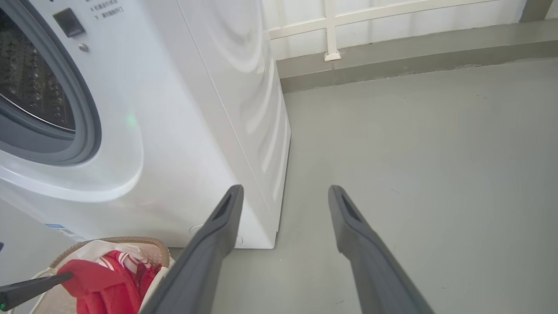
Q: Camera distance of the washing machine at (187, 131), in millimeters? Number only.
A: 234
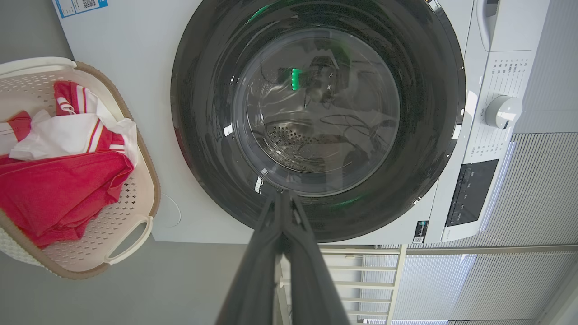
Q: Camera distance of the door at (316, 113), in millimeters? Number only.
A: 389
